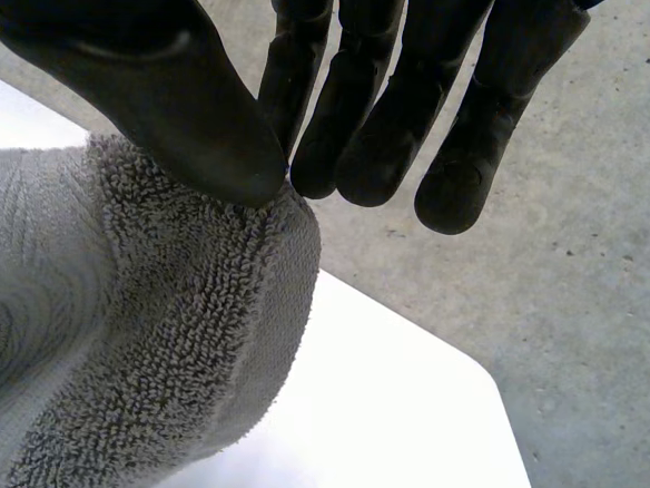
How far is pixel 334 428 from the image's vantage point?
373 millimetres

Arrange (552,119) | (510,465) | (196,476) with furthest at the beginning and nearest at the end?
1. (552,119)
2. (510,465)
3. (196,476)

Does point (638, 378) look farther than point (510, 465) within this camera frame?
Yes

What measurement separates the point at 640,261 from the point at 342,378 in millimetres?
465

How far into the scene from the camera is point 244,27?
647 mm

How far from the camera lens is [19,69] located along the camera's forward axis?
0.735 meters

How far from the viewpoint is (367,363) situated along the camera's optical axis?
1.654 feet

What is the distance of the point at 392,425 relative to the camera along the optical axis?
422 millimetres

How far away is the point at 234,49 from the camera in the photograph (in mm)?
658

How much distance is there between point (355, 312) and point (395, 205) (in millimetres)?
172

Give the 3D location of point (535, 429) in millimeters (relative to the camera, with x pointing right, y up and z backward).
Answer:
(330, -290, -700)

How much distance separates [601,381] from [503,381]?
0.447 feet

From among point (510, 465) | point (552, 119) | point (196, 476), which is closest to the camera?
point (196, 476)

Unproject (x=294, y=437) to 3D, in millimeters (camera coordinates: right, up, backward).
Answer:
(-24, -149, -340)

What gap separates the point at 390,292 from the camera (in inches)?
27.44

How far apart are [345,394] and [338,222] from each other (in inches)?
12.44

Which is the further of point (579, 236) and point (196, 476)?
point (579, 236)

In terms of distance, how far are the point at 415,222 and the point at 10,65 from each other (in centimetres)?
74.6

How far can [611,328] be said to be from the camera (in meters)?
0.645

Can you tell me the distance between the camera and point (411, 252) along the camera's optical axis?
676 millimetres

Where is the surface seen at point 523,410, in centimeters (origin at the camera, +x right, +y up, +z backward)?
(30.9, -26.0, -69.7)

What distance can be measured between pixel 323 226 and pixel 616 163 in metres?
0.414

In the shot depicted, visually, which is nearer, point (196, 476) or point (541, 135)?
point (196, 476)
